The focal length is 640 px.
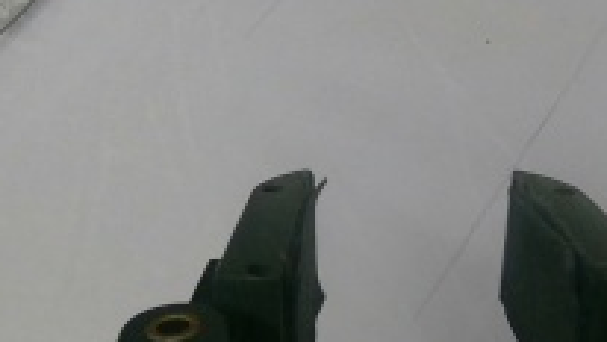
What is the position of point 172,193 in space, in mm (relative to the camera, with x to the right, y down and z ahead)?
(-43, 8, 221)

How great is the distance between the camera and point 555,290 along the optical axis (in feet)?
0.261

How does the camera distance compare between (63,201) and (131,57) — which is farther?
(131,57)

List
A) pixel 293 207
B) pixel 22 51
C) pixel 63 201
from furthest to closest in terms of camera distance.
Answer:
pixel 22 51, pixel 63 201, pixel 293 207

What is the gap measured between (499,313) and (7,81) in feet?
0.762

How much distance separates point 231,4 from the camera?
0.266 meters

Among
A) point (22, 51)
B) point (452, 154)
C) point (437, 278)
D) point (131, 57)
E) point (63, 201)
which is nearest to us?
point (437, 278)

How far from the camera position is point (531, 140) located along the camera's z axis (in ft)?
0.599

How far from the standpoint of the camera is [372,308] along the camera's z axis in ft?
0.561

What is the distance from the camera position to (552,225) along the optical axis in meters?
0.084

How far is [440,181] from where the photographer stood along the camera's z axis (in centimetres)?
18.6

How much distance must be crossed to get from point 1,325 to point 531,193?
0.605 ft

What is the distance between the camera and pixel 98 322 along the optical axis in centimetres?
20.1

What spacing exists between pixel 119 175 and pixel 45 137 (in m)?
0.046

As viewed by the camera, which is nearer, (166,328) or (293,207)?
(166,328)

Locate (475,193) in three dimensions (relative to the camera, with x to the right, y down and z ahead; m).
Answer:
(0.050, 0.006, 0.180)

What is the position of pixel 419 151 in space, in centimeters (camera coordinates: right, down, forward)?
(3.6, -0.6, 19.4)

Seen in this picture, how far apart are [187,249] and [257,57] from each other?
0.079 meters

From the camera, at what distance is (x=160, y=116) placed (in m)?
0.243

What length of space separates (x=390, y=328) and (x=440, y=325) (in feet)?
0.044

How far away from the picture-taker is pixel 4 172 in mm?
256

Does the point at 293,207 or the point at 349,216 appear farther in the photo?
the point at 349,216

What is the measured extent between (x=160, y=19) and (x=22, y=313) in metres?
0.130
